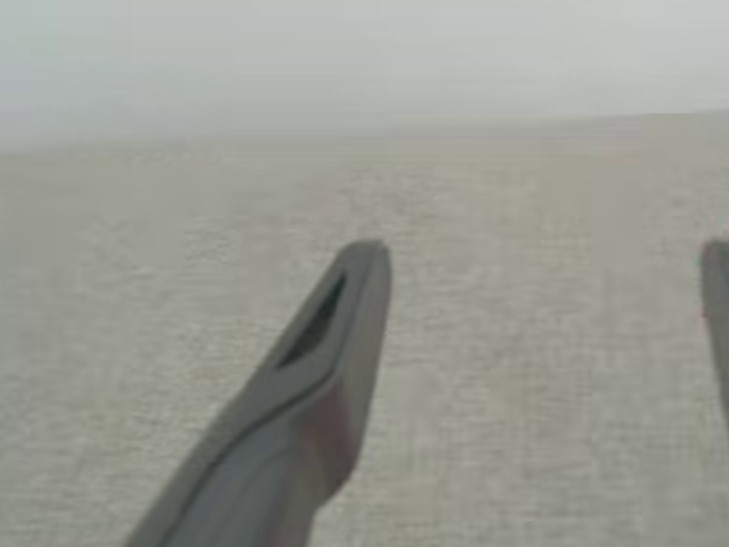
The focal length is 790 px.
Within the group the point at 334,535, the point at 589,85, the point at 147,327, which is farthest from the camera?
the point at 589,85

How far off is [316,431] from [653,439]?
18.5cm

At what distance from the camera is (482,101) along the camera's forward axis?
2.013 feet

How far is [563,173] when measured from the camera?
14.54 inches

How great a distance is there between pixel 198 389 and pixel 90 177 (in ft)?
0.653

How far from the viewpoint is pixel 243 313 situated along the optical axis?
324 millimetres

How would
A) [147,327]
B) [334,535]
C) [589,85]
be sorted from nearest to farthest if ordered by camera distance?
[334,535], [147,327], [589,85]

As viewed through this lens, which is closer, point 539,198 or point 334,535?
point 334,535

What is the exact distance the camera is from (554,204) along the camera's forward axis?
349 millimetres

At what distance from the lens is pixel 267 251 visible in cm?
35.7

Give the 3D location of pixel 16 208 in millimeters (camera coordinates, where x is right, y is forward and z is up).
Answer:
(-170, 433, 34)

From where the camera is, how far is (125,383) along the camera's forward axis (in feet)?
1.002

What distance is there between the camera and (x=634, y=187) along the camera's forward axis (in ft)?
1.149

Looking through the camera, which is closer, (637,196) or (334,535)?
(334,535)

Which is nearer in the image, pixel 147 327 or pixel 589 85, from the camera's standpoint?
pixel 147 327

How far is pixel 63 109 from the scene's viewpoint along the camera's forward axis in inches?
27.30

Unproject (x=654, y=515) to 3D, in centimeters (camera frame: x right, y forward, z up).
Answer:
(8.4, 22.0, -7.1)

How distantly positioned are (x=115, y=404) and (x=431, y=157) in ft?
0.628

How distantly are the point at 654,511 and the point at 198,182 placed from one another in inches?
11.22

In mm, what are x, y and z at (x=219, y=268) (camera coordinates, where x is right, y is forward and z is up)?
(-59, 351, 3)

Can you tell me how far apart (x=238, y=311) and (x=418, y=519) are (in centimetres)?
12.3

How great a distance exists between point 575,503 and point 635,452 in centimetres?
2.6

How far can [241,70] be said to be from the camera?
63.9 cm
